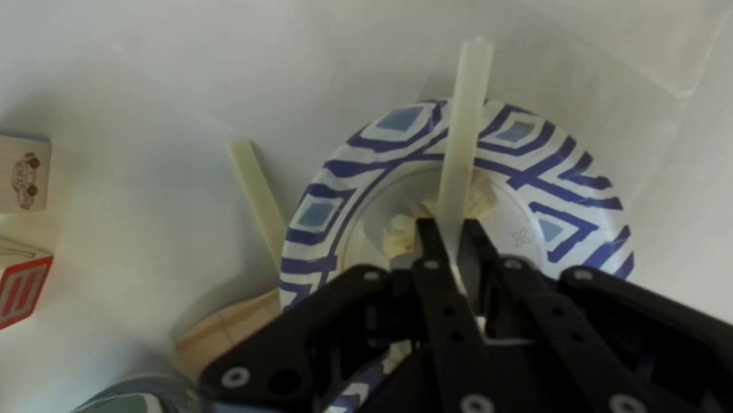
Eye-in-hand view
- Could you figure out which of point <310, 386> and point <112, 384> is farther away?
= point <112, 384>
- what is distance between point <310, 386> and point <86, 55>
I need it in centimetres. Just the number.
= 18.4
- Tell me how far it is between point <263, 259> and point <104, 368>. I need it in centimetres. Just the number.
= 8.7
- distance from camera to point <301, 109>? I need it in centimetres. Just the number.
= 19.5
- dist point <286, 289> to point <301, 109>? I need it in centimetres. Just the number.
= 8.3
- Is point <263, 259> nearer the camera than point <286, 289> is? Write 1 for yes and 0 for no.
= 0
